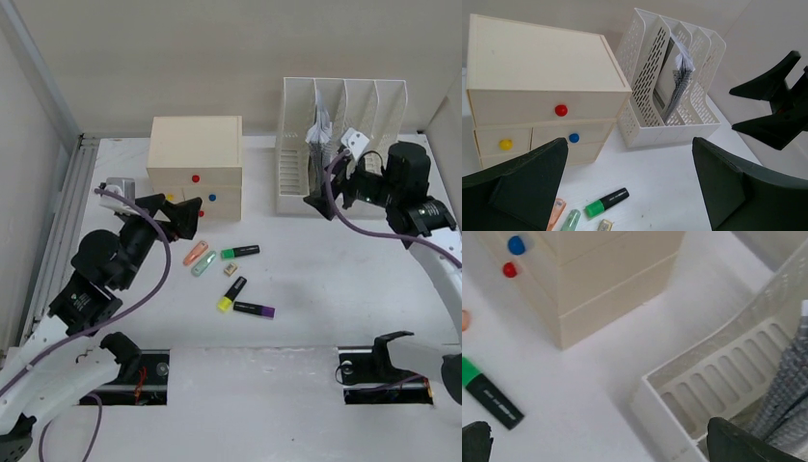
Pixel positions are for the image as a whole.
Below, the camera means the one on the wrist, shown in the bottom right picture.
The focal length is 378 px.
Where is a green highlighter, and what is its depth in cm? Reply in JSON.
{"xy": [487, 393], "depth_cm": 42.8}
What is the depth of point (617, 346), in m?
0.48
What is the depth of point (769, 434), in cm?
32.0
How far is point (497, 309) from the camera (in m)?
0.49
